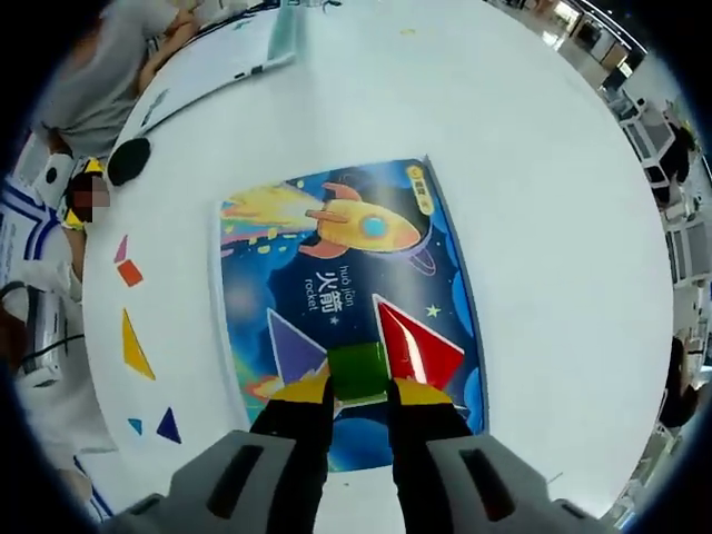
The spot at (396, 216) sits 0.152 m from the camera.
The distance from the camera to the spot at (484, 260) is 0.166 m.
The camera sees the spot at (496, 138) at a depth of 0.188 m.
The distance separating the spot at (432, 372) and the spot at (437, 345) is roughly 0.017 m.
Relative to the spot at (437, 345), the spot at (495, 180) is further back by 0.045 m.
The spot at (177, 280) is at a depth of 0.163 m.
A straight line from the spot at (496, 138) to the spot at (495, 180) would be 0.060 m long.
